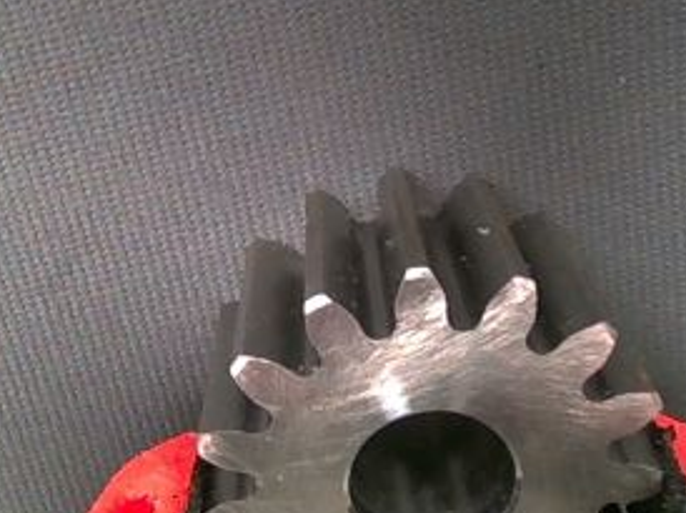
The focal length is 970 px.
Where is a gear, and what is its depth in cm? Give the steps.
Pixel: (439, 459)
Endpoints: (206, 414), (654, 414)
Size in pixels = 654 - 206 = 448 px
Real size: about 3.9 cm
Depth = focal length * real size / size in pixels = 970 * 3.9 / 448 = 8.4 cm
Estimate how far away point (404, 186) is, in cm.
9.7
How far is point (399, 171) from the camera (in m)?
0.099
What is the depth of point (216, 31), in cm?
9.4
